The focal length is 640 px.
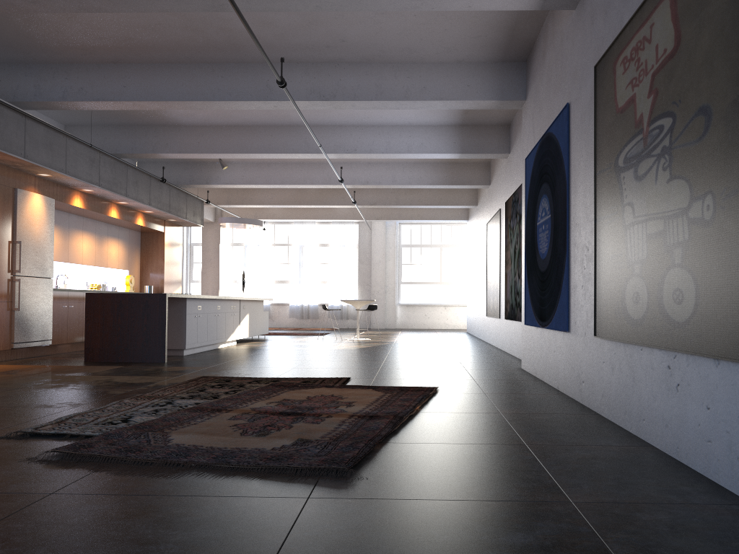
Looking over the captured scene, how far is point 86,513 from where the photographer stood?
2469 millimetres

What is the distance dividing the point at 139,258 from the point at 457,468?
508 inches

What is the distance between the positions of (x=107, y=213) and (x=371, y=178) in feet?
17.8

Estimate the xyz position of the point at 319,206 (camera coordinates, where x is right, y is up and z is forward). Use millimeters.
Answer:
(-2088, 2273, 17226)

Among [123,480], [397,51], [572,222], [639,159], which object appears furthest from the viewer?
[397,51]

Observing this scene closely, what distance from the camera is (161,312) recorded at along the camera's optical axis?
887cm

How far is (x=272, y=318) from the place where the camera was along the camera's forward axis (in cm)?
2262

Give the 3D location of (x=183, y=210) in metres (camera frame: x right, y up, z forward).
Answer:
(-4.77, 1.81, 14.30)

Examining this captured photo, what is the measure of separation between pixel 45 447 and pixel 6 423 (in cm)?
98

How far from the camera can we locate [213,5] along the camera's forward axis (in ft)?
18.6

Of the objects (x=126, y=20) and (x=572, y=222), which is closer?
(x=572, y=222)

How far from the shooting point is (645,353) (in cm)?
390

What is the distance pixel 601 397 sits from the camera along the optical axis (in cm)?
481

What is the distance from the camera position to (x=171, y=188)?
44.5ft

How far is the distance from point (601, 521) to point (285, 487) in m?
1.34

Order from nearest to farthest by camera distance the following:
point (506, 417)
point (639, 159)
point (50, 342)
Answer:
point (639, 159) < point (506, 417) < point (50, 342)

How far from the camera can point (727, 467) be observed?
2.88m

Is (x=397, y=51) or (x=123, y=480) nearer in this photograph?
(x=123, y=480)

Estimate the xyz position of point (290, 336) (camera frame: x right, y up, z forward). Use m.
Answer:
(-2.73, -1.17, 16.42)

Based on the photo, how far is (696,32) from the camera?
10.5ft

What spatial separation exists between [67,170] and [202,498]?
8411mm

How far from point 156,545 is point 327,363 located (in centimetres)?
670

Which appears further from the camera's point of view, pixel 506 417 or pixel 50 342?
pixel 50 342
